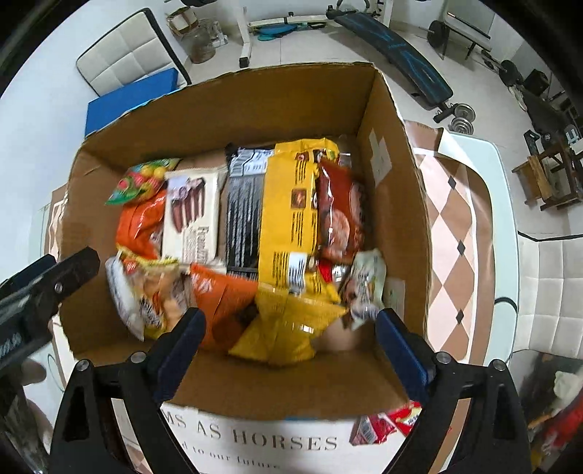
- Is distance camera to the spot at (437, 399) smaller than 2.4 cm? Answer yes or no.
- no
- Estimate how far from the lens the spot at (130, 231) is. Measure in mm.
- 214 mm
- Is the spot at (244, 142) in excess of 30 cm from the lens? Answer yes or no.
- no
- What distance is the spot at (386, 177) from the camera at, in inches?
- 7 in
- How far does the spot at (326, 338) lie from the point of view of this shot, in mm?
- 228 mm
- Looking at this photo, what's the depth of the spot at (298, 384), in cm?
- 16 cm
